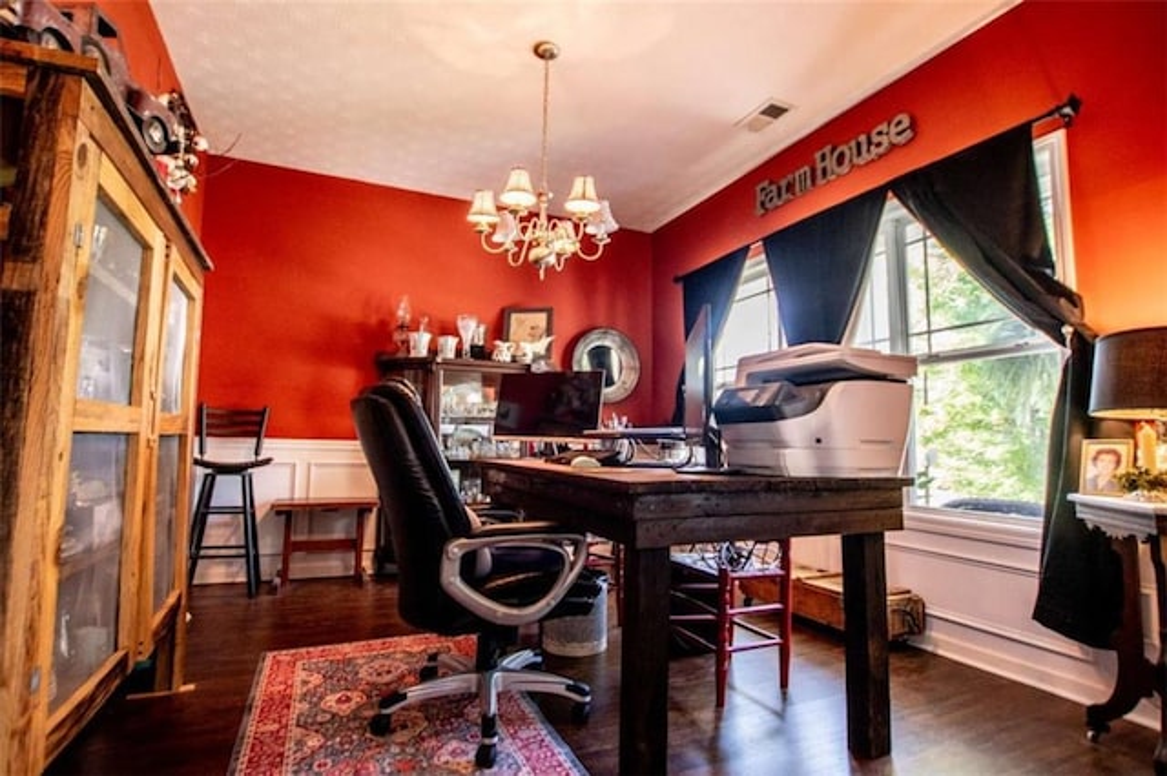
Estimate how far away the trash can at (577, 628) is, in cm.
247.5
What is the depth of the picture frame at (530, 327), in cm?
457.8
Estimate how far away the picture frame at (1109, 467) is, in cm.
198.3
